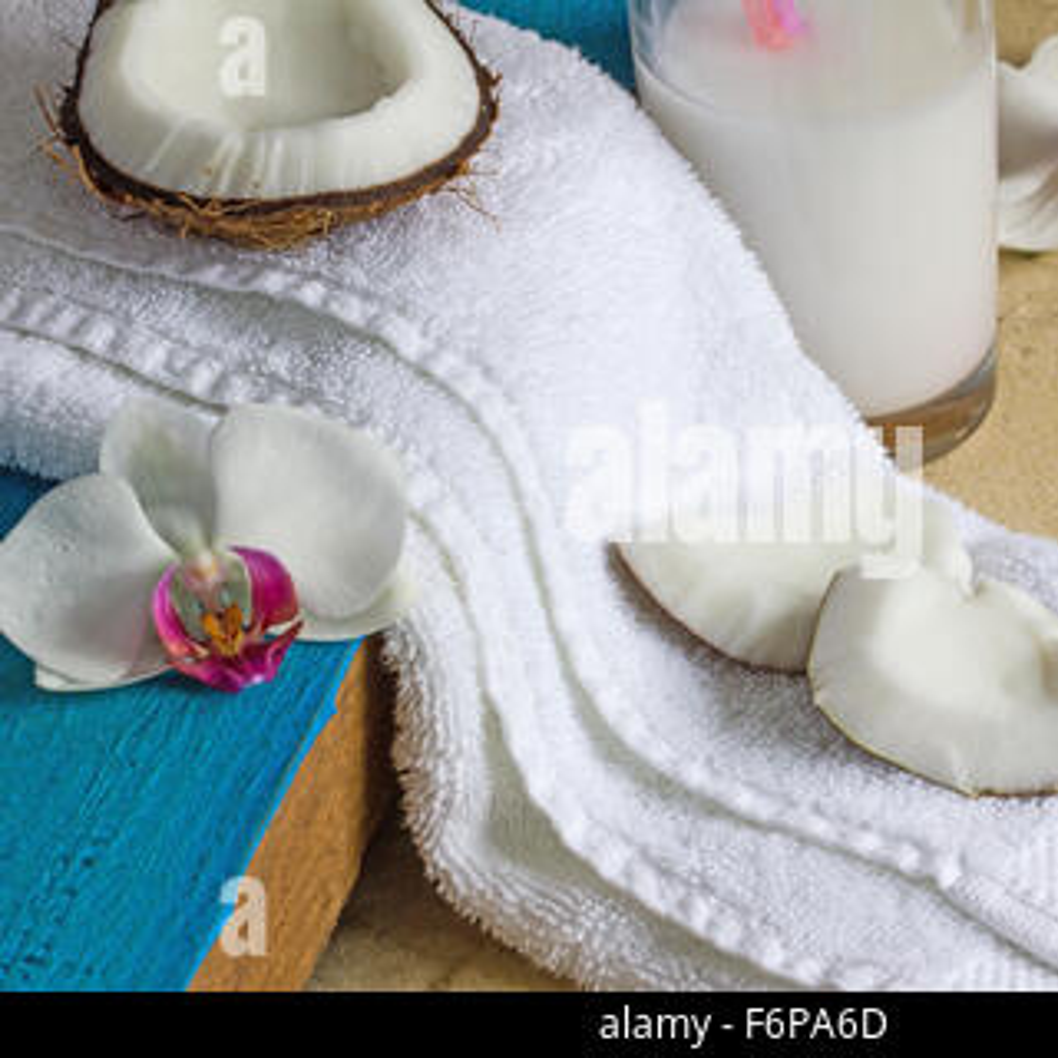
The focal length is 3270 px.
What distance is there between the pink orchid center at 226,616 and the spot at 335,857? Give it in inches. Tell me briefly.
approx 2.2 in
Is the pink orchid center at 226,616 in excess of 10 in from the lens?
yes
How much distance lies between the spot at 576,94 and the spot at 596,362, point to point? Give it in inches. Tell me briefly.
2.8 in
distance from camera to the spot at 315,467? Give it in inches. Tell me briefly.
25.1 in or so.
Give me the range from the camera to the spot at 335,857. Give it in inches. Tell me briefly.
Estimated at 25.6 in.
